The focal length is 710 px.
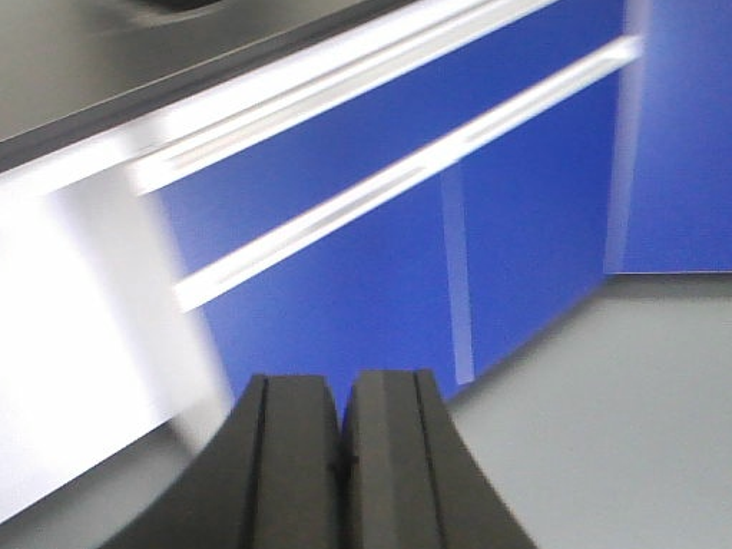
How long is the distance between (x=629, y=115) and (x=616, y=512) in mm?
555

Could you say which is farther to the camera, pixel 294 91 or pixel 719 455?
pixel 719 455

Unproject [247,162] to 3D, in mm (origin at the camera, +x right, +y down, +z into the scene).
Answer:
(-115, -108, 679)

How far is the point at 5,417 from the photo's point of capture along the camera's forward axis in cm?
107.1

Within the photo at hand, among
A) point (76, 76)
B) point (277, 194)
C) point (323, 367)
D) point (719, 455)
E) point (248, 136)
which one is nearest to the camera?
point (76, 76)

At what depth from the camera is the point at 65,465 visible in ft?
3.88

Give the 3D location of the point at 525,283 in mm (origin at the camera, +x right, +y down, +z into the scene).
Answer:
(238, 12, 1077)

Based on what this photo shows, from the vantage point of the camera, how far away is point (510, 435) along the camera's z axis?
1.10 meters

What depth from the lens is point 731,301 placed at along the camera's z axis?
123.4cm

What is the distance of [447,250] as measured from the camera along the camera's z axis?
3.043ft

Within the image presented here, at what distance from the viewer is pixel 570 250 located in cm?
111.6

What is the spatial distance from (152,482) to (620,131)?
93.7 centimetres

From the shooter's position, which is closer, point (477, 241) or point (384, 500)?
point (384, 500)

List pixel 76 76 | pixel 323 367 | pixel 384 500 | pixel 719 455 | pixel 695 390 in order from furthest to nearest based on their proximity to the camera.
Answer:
pixel 695 390 → pixel 719 455 → pixel 323 367 → pixel 76 76 → pixel 384 500

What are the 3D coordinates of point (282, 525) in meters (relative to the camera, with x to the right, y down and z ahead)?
(-0.010, 0.030, 0.086)

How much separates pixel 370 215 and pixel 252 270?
157 millimetres

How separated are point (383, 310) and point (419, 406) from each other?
2.605ft

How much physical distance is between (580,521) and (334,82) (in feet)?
2.23

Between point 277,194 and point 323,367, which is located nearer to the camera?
point 277,194

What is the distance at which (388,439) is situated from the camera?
101mm

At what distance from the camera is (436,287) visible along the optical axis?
94.9cm

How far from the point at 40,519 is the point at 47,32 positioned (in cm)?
82.7

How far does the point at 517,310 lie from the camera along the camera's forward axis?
109.5cm
